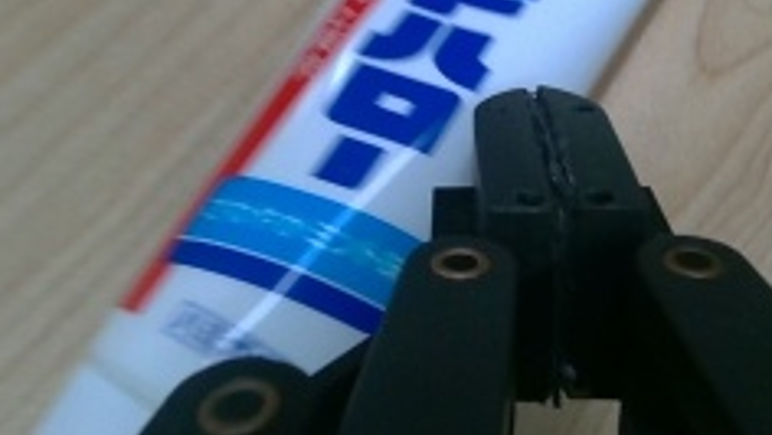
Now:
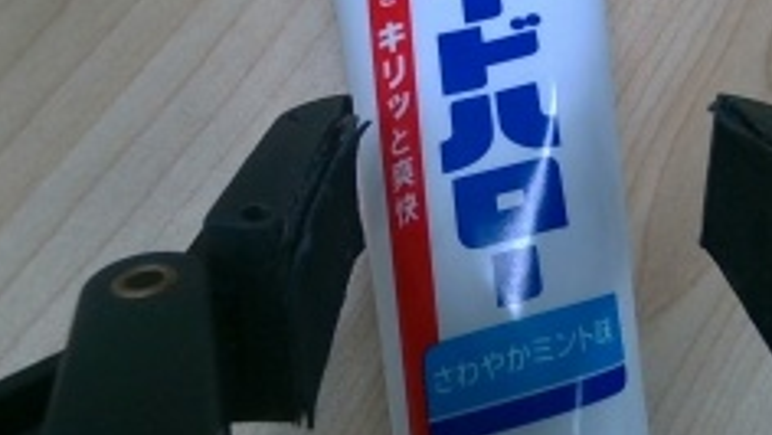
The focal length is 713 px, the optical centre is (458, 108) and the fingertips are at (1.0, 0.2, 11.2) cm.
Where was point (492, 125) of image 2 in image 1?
[427, 45]
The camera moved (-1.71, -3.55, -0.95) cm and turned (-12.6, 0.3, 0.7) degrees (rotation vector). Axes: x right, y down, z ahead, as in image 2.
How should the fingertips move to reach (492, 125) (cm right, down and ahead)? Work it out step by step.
In image 1: (427, 45)
Lens distortion: small
With the camera's turn undone = (427, 45) rotated by (12.6, -0.3, -0.7) degrees = (420, -118)
Disparity in y = -118 - 125 = -243 px
Pixels from centre = -118 - 108 = -226 px
Depth = (focal length · move down - pixels from centre · move ahead) / disparity = (713 · (-3.55) - (-226) · (-0.95)) / (-243) = (-2531.15 - 214.7) / (-243) = -2745.85 / (-243) = 11.3 cm
Right of the camera = (x - centre x) · depth / focal length = (492 - 458) · 11.3 / 713 = 0.5 cm
Down from the camera = (y - centre y) · depth / focal length = (125 - 108) · 11.3 / 713 = 0.3 cm
From the fingertips = (right, down, depth) - fingertips = (0.5, 0.3, 11.3) - (1.0, 0.2, 11.2) = (-0.5, 0.1, 0.1) cm
Between the fingers? yes
